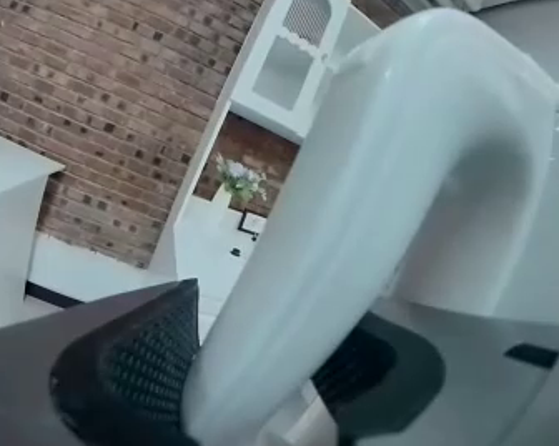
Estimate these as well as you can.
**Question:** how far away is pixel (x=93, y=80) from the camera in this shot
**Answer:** approx. 31.4 inches

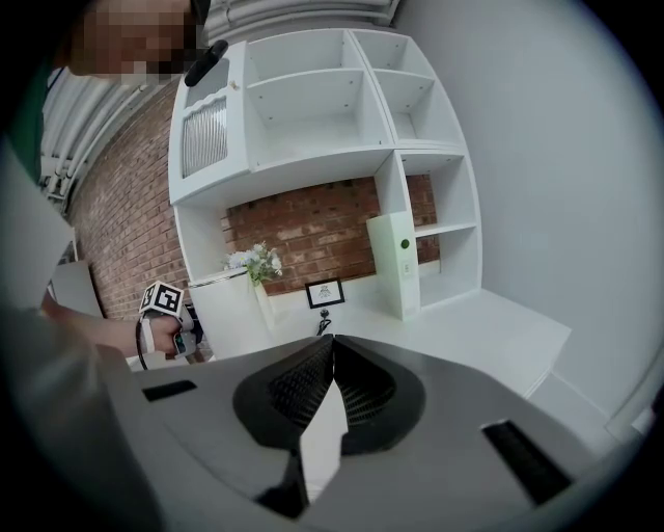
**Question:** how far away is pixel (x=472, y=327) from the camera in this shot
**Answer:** approx. 12.8 inches

